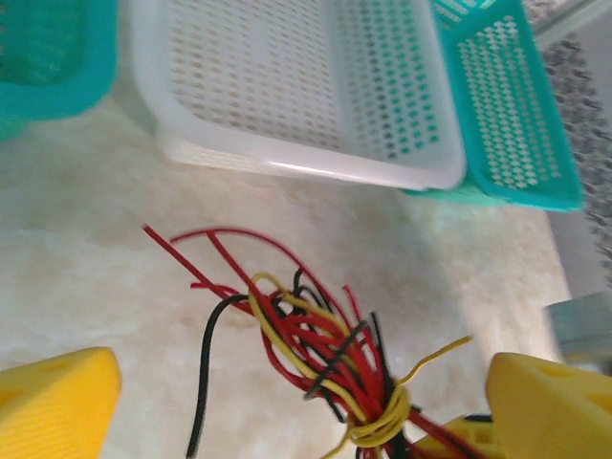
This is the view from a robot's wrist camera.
If you stood in front of the camera looking at it, would the teal basket at column 58, row 43 be on your left?
Answer: no
After a vertical flip (top swapped with bottom), which half of the image would the part of the teal basket at column 58, row 43 be in, right or left?
Answer: left
